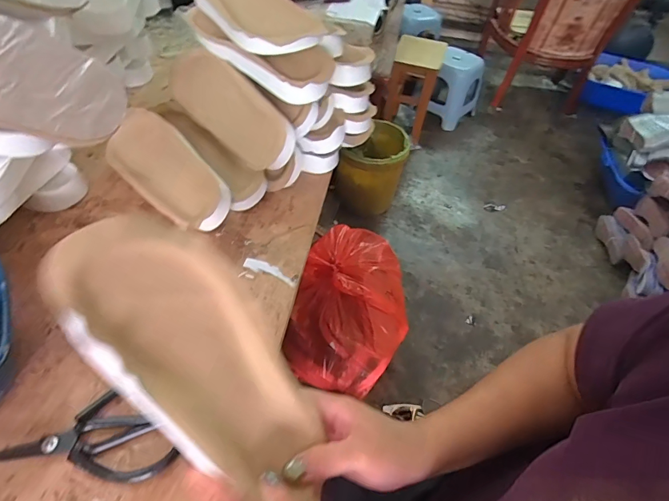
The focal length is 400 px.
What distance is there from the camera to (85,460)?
0.337m

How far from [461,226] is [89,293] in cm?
155.2

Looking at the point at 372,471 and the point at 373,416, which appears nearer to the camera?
the point at 372,471

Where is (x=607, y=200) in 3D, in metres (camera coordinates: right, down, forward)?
(1.258, -0.231, 1.814)

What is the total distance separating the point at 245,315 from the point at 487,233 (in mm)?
1484

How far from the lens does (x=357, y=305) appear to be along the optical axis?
109.1 cm

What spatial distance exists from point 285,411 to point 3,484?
246mm

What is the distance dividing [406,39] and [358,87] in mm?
1306

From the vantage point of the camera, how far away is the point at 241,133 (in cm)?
53.1

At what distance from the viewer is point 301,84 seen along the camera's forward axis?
493 millimetres

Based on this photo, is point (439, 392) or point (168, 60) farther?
point (439, 392)

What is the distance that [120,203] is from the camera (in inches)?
22.05

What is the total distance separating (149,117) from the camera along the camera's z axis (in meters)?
0.563

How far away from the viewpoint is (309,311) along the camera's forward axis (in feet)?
3.554

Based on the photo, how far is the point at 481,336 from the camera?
4.170 feet

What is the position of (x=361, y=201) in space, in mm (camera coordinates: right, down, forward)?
(107, -190, 1533)

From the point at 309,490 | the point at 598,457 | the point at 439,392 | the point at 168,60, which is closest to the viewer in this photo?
the point at 598,457

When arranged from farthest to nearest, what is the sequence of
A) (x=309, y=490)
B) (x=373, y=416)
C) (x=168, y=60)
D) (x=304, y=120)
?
(x=168, y=60) → (x=304, y=120) → (x=373, y=416) → (x=309, y=490)

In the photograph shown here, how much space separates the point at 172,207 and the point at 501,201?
1.579 m

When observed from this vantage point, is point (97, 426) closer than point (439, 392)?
Yes

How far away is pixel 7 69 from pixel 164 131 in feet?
0.723

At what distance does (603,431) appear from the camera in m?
0.212

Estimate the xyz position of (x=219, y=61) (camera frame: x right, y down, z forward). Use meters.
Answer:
(-0.161, -0.264, 0.555)
